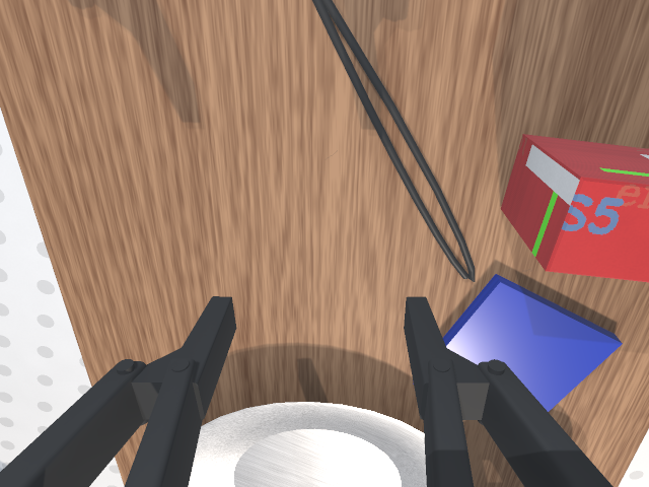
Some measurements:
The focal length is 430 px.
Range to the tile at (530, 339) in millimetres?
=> 211 mm.
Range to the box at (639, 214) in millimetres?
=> 129 mm.
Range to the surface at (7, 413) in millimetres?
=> 275 mm.
